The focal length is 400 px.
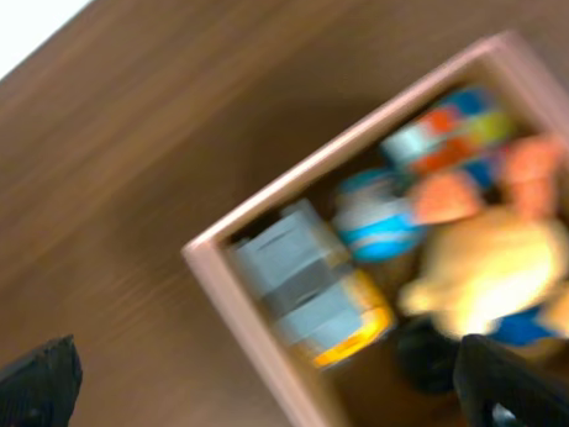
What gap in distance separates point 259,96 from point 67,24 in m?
0.182

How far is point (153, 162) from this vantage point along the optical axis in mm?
320

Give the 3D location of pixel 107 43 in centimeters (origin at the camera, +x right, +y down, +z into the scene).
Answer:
(-14.8, -14.2, 33.0)

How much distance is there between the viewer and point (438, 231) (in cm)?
22.5

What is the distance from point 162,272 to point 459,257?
21.6 centimetres

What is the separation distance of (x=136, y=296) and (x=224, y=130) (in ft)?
0.492

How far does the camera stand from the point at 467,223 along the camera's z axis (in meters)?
0.214

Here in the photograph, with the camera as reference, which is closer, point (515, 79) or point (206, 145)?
point (515, 79)

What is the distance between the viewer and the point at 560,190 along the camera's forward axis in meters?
0.228

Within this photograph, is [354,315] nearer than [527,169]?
No

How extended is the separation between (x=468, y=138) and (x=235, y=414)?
25.3 centimetres

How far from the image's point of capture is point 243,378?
30.3cm

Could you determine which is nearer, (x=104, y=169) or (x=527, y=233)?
(x=527, y=233)

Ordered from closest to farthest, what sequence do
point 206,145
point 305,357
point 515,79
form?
1. point 515,79
2. point 305,357
3. point 206,145

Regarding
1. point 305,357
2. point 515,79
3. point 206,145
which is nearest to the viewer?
point 515,79

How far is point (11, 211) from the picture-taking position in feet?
1.088

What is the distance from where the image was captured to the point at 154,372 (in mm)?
311

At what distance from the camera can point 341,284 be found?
0.745 ft

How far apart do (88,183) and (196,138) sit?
9.9 centimetres

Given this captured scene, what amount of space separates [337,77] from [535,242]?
17.9 cm

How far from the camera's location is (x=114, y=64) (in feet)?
1.076

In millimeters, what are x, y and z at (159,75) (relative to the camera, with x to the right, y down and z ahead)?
(-102, -112, 323)

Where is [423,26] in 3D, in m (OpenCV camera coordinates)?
(0.104, -0.139, 0.302)
